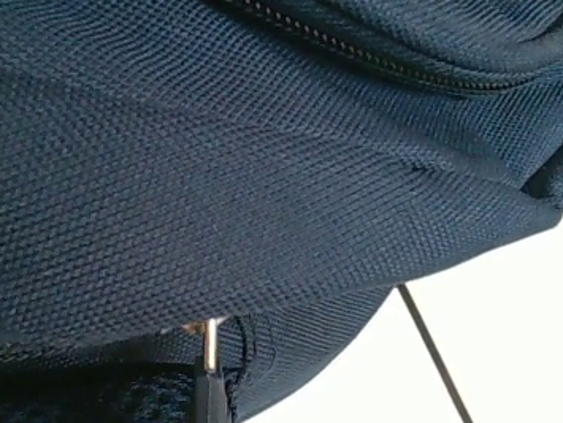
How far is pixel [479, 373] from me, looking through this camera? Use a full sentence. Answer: The distance from the camera to pixel [479, 373] is 0.206 m.
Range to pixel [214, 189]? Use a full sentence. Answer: The camera's distance to pixel [214, 189] comes out to 0.076 m.
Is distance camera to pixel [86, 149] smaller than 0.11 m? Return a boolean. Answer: True
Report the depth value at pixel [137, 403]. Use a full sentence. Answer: In camera coordinates, pixel [137, 403] has a depth of 0.093 m.
